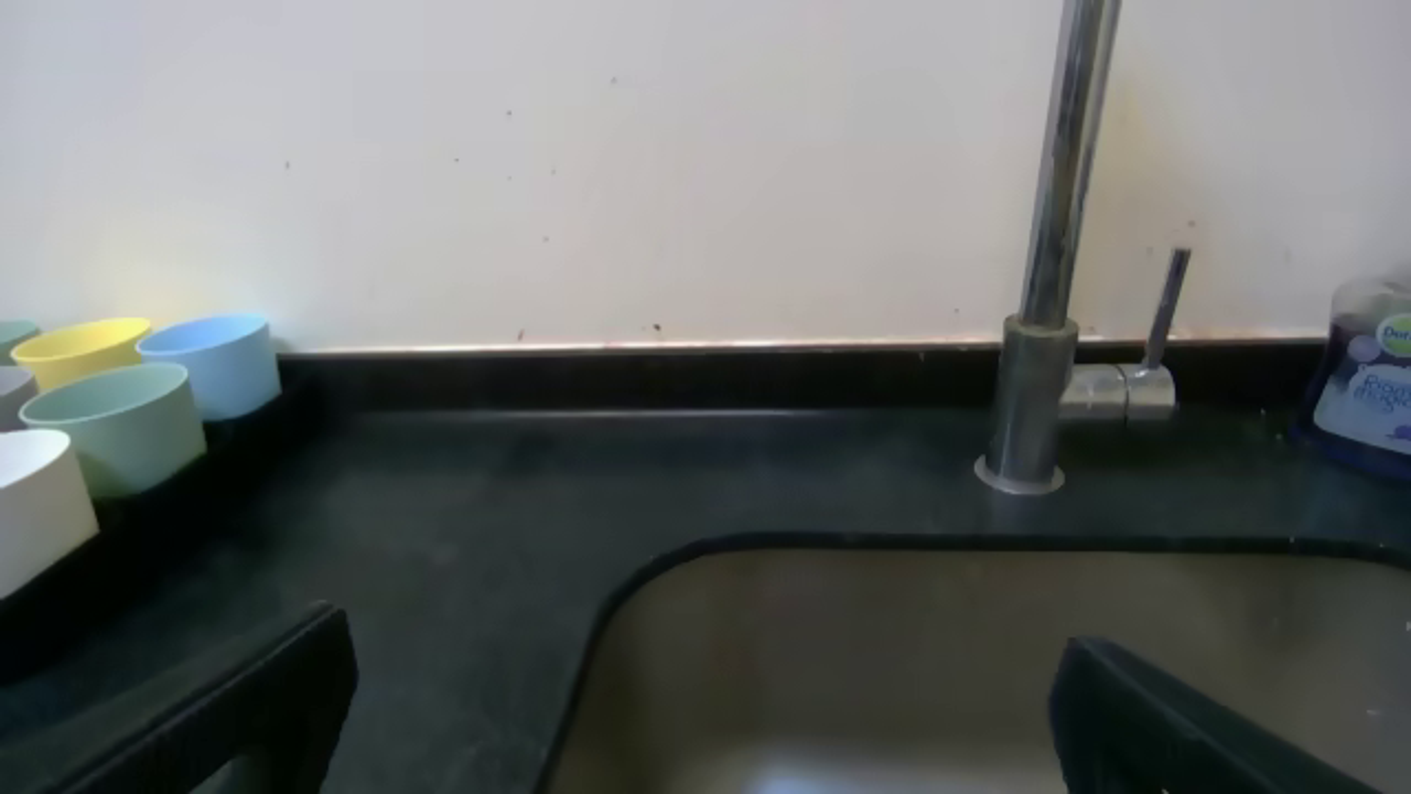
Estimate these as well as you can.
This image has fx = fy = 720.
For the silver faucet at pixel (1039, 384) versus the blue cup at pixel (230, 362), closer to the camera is the silver faucet.
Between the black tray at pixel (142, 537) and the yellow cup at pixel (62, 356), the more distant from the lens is the yellow cup.
